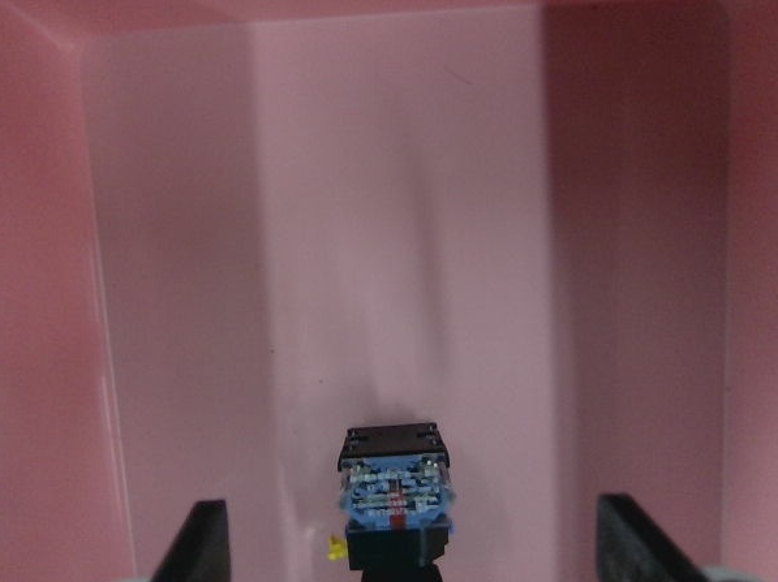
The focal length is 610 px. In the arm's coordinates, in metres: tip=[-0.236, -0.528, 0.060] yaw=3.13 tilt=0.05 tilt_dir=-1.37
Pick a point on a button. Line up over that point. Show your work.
Button: at (394, 501)
Where the gripper would land: (403, 476)
Error right in the image ≈ -0.003 m
Error up in the image ≈ -0.008 m
Image right, in the arm's axes = (cos(yaw), sin(yaw)) = (cos(3.13), sin(3.13)) = (-1.000, 0.012)
Image up, in the arm's axes = (-sin(yaw), cos(yaw)) = (-0.012, -1.000)
Move = error right × image right + error up × image up = -0.003 × (-1.000, 0.012) + (-0.008) × (-0.012, -1.000) = (0.003, 0.008) m
Goal = tip + move = (-0.236, -0.528) + (0.003, 0.008) = (-0.233, -0.520) m
Distance to move = √(0.003² + 0.008²) = 0.009 m
Lined up already (within 0.02 m)? 0.009 < 0.02, so yes
